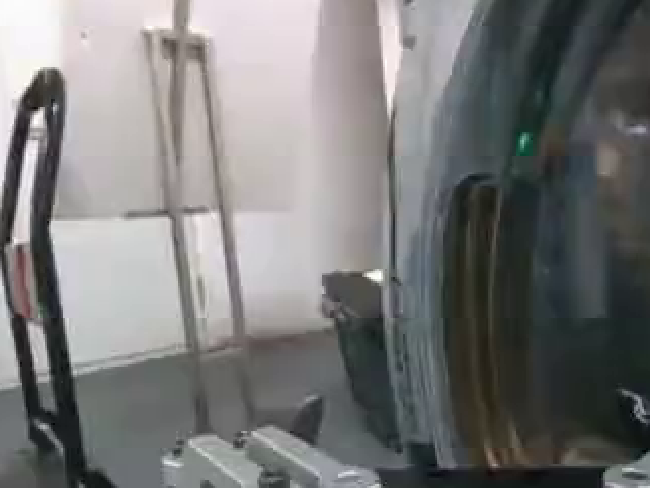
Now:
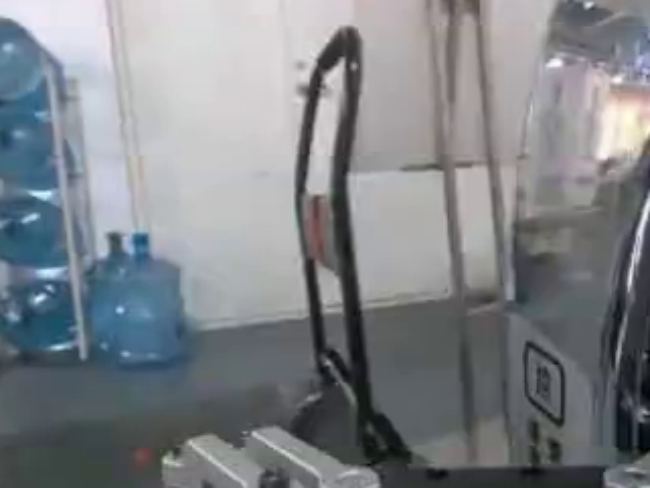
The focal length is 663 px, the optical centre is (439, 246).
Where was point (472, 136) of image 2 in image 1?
[202, 183]
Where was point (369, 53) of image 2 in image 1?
[74, 95]
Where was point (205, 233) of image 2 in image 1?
out of view
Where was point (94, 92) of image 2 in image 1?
out of view
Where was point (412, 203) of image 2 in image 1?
[152, 254]
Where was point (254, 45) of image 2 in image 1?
out of view
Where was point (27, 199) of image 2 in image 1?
out of view
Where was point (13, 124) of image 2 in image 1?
out of view
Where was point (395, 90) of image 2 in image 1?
[114, 134]
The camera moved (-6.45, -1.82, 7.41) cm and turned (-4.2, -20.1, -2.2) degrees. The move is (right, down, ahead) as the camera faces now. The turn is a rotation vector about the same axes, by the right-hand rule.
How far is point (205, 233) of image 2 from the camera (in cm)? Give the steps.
In image 1: out of view, so can't triangulate
Depth ~ 312.5 cm
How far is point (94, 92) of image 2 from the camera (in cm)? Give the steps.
In image 1: out of view, so can't triangulate
Depth ~ 294.2 cm
